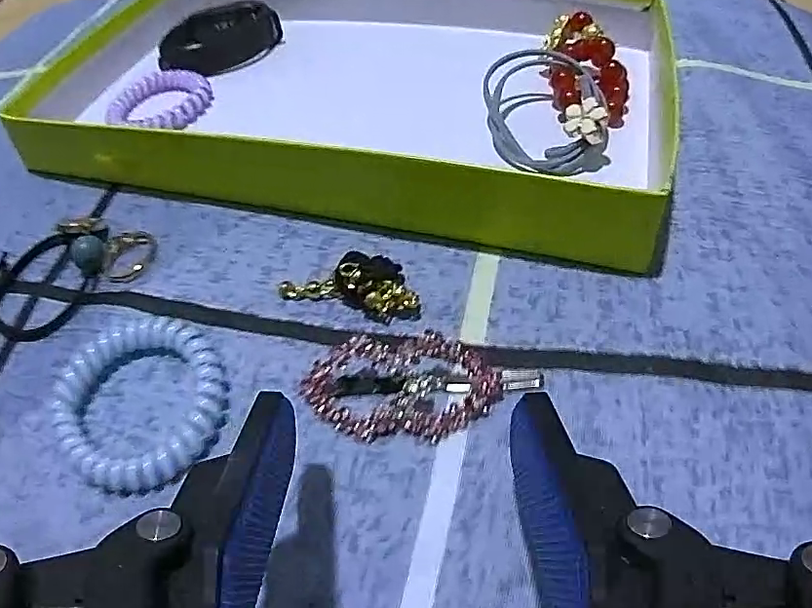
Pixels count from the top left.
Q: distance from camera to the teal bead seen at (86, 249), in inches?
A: Roughly 7.6 inches from the viewpoint.
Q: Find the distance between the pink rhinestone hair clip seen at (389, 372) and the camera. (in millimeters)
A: Roughly 157 millimeters.
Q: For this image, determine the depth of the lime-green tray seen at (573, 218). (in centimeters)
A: The camera is 16.4 centimeters from the lime-green tray seen at (573, 218).
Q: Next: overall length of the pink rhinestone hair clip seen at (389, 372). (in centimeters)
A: Around 6.3 centimeters, longest side.
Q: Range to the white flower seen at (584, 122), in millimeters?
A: That's 196 millimeters.
